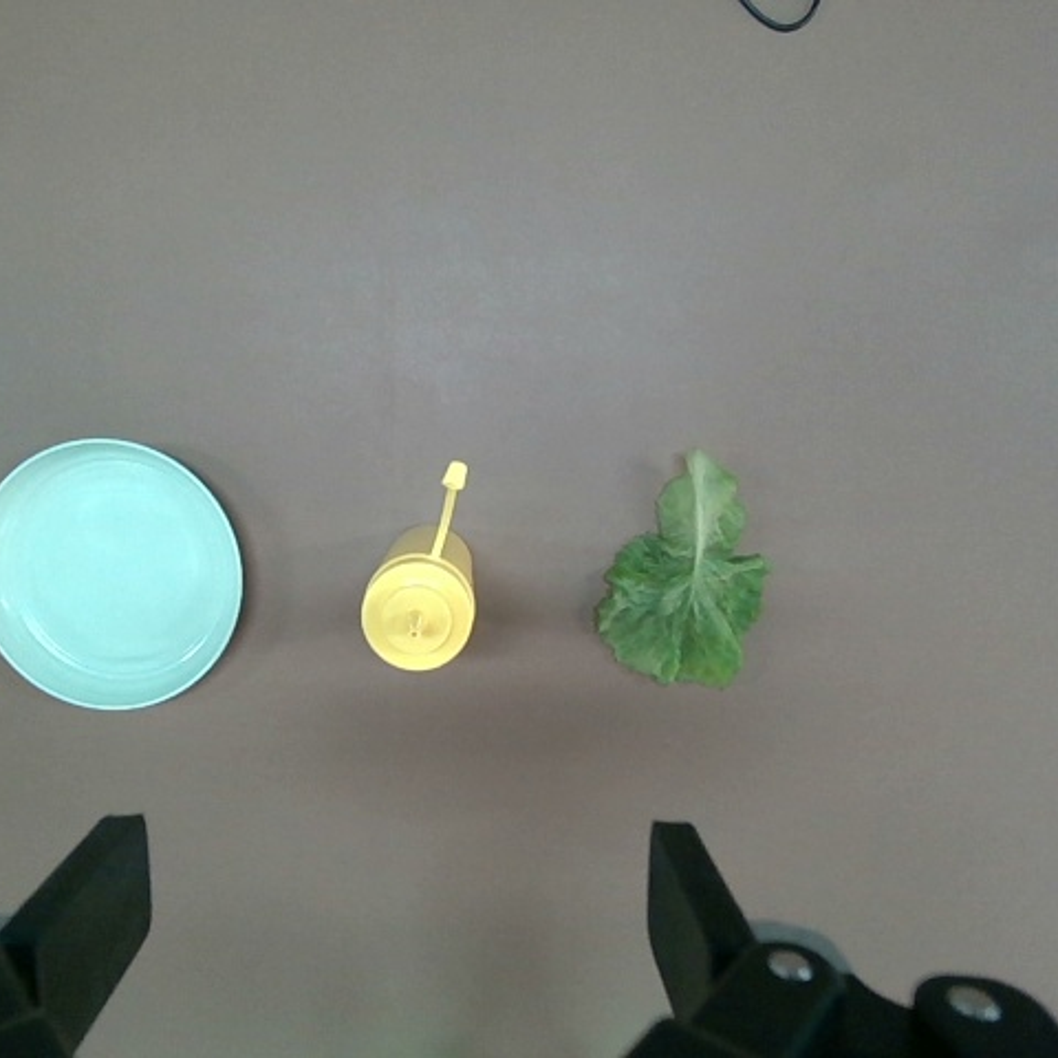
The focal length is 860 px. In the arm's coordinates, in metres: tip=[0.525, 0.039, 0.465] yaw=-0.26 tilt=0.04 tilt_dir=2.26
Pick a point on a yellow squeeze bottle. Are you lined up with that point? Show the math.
Yellow squeeze bottle: pixel (417, 611)
Where the gripper would land: (456, 590)
Offset right in the picture ≈ -0.020 m
Offset up in the picture ≈ -0.010 m
Picture right, in the arm's axes = (cos(yaw), sin(yaw)) = (cos(-0.26), sin(-0.26)) = (0.966, -0.257)
Picture up, in the arm's axes = (-sin(yaw), cos(yaw)) = (0.257, 0.966)
Move = offset right × picture right + offset up × picture up = -0.020 × (0.966, -0.257) + (-0.010) × (0.257, 0.966) = (-0.022, -0.005) m
New position = tip + move = (0.525, 0.039) + (-0.022, -0.005) = (0.503, 0.034) m
Distance to move = √((-0.022)² + (-0.005)²) = 0.023 m
Lined up (within 0.02 m)? 0.023 ≥ 0.02, so no
